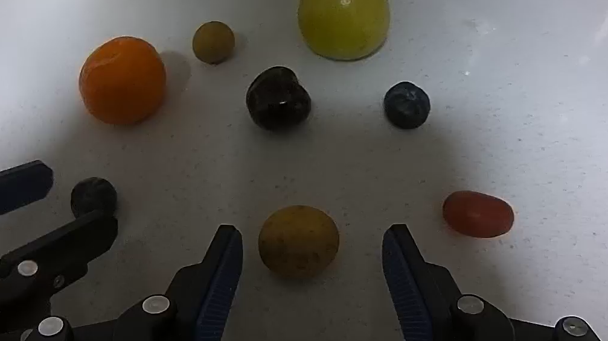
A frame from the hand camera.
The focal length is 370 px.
To stack the red fruit at <478, 212> on top of the small yellow fruit at <299, 240>, which way across the picture must the red fruit at <478, 212> be moved, right or left?

Left

Is the x-value of the small yellow fruit at <299, 240> larger than that of the red fruit at <478, 212> in the image?

No

